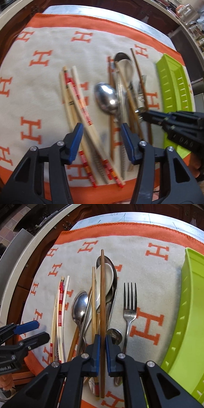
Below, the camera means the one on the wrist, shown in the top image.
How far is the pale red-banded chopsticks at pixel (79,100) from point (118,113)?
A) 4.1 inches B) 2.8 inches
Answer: B) 2.8 inches
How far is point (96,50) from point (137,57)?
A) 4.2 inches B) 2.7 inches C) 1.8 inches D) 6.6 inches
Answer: A) 4.2 inches
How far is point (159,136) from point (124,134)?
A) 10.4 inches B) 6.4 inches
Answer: B) 6.4 inches
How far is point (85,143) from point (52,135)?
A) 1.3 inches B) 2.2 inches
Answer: B) 2.2 inches
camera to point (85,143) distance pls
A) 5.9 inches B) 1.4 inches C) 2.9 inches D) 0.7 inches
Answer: A) 5.9 inches
